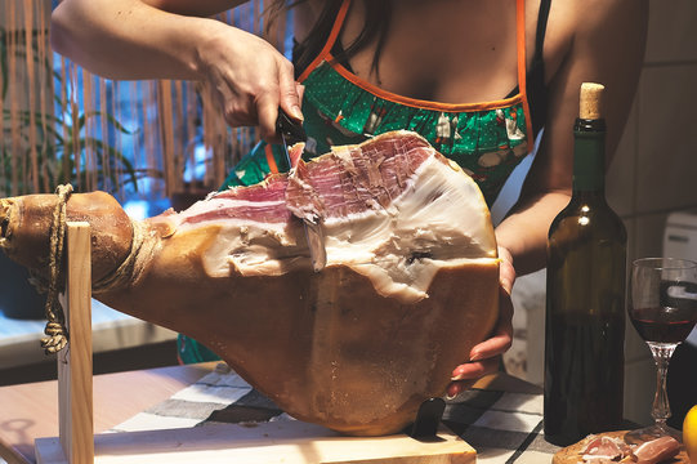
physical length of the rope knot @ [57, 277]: 14cm
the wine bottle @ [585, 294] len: 34cm
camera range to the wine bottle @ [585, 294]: 138cm
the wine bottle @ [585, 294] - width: 7cm
